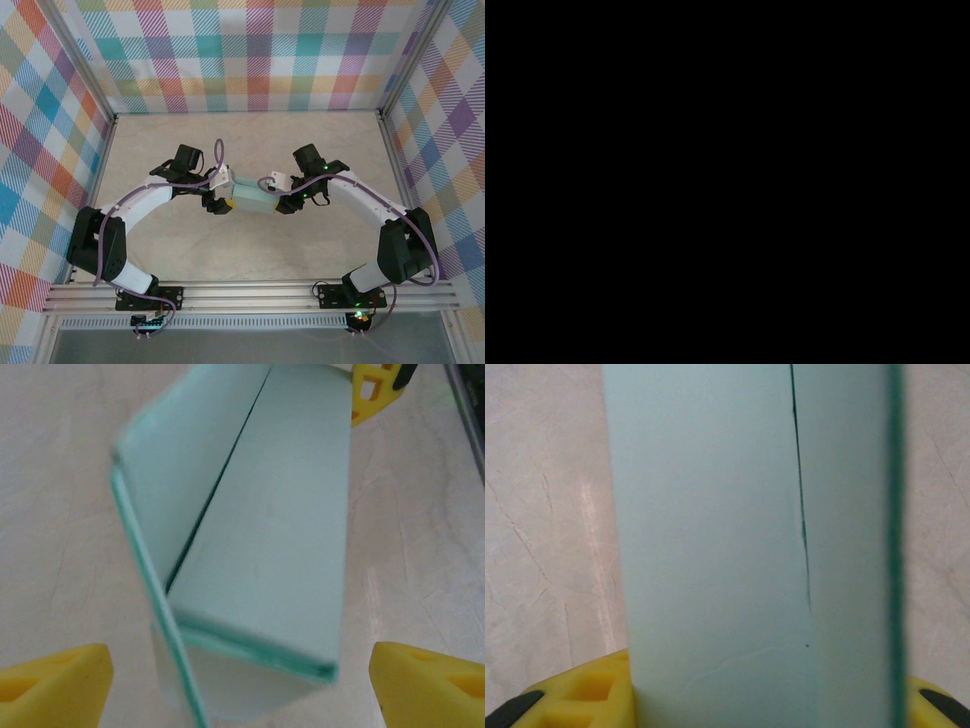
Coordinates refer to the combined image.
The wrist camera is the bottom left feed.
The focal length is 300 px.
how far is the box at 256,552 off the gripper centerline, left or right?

Right by 0.4 centimeters

